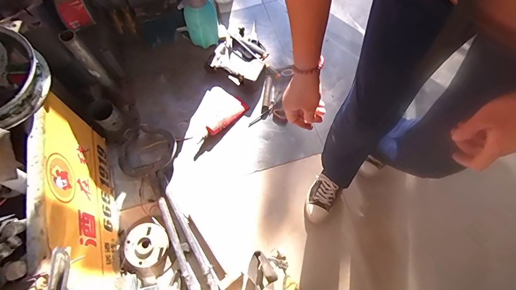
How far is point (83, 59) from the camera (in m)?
1.021
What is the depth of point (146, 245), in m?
0.958
